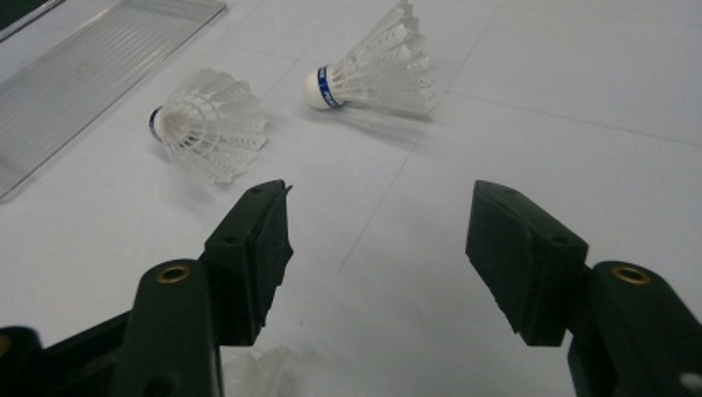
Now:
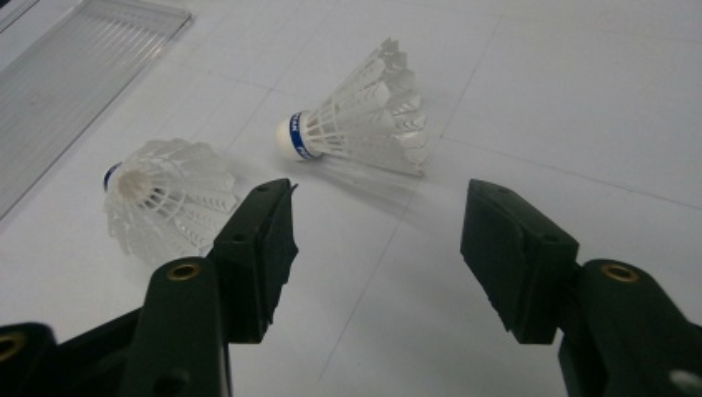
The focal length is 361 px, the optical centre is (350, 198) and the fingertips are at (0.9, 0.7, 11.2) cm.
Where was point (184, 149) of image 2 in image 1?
[226, 89]
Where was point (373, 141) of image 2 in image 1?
[389, 86]
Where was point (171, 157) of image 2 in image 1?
[212, 98]
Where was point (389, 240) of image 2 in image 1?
[402, 166]
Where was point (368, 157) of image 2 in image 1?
[385, 101]
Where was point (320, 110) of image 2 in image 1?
[344, 60]
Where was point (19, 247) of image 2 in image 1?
[62, 183]
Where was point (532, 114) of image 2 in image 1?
[527, 76]
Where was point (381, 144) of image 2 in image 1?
[396, 90]
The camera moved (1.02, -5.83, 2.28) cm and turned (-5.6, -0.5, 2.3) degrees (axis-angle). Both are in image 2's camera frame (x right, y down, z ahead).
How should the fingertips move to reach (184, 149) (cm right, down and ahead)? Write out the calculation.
In image 1: (226, 89)
Lens distortion: small
Corrected for the turn = (226, 89) rotated by (5.6, 0.5, -2.3) degrees = (220, 55)
Disparity in y = 55 - 149 = -94 px
Pixels from centre = 55 - 198 = -143 px
Depth = (focal length · move down - pixels from centre · move ahead) / disparity = (361 · (-5.83) - (-143) · 2.28) / (-94) = (-2104.63 - (-326.04)) / (-94) = -1778.59 / (-94) = 18.9 cm
Right of the camera = (x - centre x) · depth / focal length = (184 - 350) · 18.9 / 361 = -8.7 cm
Down from the camera = (y - centre y) · depth / focal length = (149 - 198) · 18.9 / 361 = -2.6 cm
From the fingertips = (right, down, depth) - fingertips = (-8.7, -2.6, 18.9) - (0.9, 0.7, 11.2) = (-9.6, -3.3, 7.7) cm
Between the fingers? no
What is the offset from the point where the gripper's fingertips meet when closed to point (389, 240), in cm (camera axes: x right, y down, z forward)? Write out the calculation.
In image 1: (402, 166)
Lens distortion: small
Corrected for the turn = (402, 166) rotated by (5.6, 0.5, -2.3) degrees = (404, 128)
Disparity in y = 128 - 240 = -112 px
Pixels from centre = 128 - 198 = -70 px
Depth = (focal length · move down - pixels from centre · move ahead) / disparity = (361 · (-5.83) - (-70) · 2.28) / (-112) = (-2104.63 - (-159.6)) / (-112) = -1945.03 / (-112) = 17.4 cm
Right of the camera = (x - centre x) · depth / focal length = (389 - 350) · 17.4 / 361 = 1.9 cm
Down from the camera = (y - centre y) · depth / focal length = (240 - 198) · 17.4 / 361 = 2.0 cm
From the fingertips = (right, down, depth) - fingertips = (1.9, 2.0, 17.4) - (0.9, 0.7, 11.2) = (1.0, 1.3, 6.2) cm
Between the fingers? no
